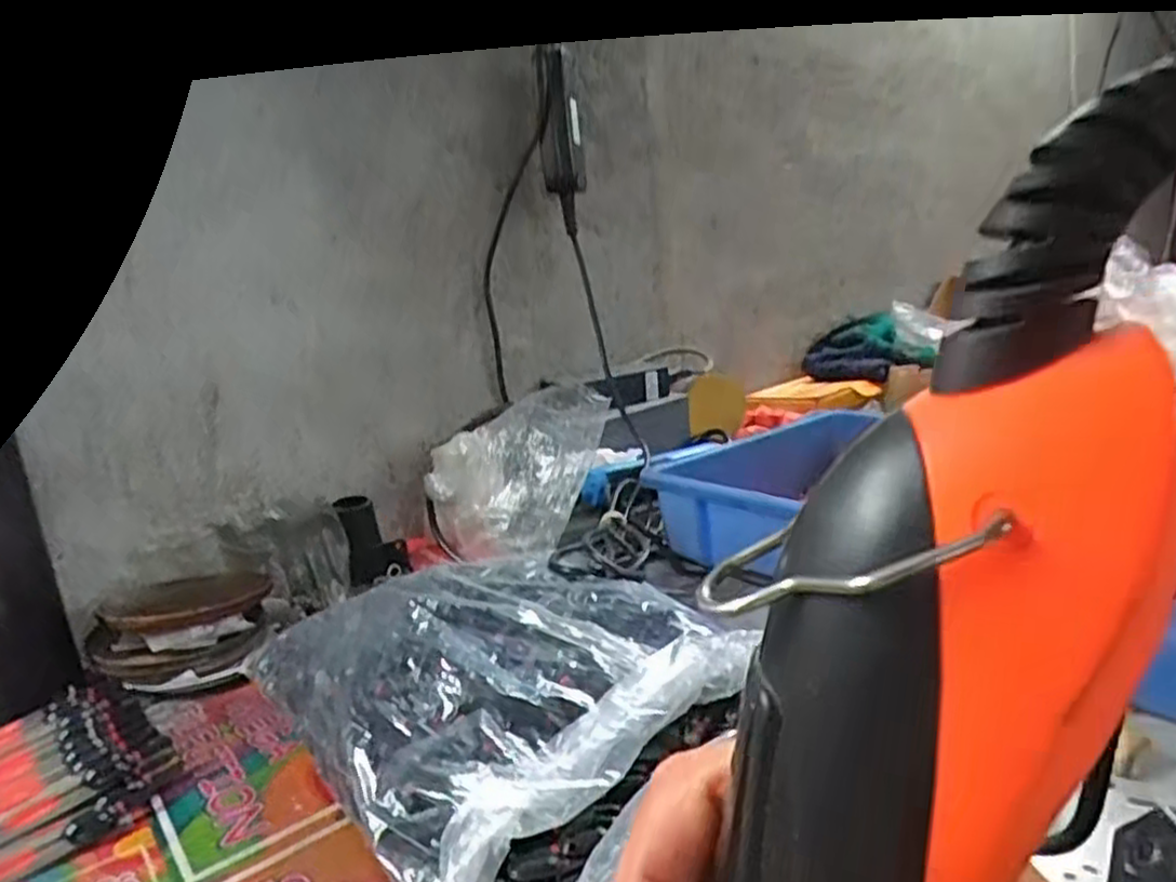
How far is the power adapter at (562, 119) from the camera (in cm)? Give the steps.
Edges: (551, 44), (566, 193)
Real span ≈ 13.5 cm
Span in the image = sqrt((566 - 551)^2 + (193 - 44)^2) = 150 px
Focal length ≈ 810 px
Depth = focal length * real span / span in the image = 810 * 13.5 / 150 = 72.9 cm
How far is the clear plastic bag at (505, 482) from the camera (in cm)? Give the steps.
Edges: (430, 453), (597, 452)
Real span ≈ 14.4 cm
Span in the image = sqrt((597 - 430)^2 + (453 - 452)^2) = 167 px
Depth = focal length * real span / span in the image = 810 * 14.4 / 167 = 69.8 cm
